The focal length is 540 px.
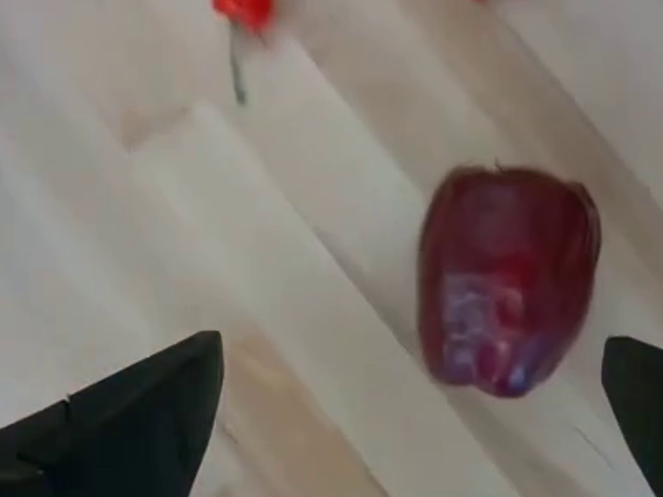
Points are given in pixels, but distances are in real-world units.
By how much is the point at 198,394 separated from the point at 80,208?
0.575 ft

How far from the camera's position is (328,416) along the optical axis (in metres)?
0.227

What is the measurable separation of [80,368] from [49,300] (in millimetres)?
33

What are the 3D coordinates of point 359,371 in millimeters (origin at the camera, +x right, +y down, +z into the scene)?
(12, 52, 227)

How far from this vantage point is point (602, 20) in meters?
0.227

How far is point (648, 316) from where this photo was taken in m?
0.218

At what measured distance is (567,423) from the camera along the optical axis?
218 mm

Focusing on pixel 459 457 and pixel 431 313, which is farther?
pixel 459 457

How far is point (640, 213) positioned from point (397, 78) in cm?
11.9

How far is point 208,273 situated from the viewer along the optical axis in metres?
0.235

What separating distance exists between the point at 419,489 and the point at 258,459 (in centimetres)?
6.9

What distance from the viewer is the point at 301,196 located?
0.766ft

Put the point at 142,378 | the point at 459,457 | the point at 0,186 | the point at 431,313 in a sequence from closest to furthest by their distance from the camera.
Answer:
the point at 142,378
the point at 431,313
the point at 459,457
the point at 0,186

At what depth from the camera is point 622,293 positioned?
0.720 feet

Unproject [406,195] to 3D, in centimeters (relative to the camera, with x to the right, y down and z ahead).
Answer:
(3.2, -2.3, 23.0)

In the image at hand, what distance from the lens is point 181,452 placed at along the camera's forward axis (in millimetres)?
89

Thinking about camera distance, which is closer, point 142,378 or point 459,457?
point 142,378

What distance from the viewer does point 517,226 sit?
0.547 ft

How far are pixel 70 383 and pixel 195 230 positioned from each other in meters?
0.085

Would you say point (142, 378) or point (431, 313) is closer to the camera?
point (142, 378)

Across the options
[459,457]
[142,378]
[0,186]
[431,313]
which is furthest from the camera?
[0,186]

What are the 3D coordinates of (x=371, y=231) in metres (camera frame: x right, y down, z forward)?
(0.017, -0.007, 0.230)

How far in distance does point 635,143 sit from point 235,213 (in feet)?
0.574
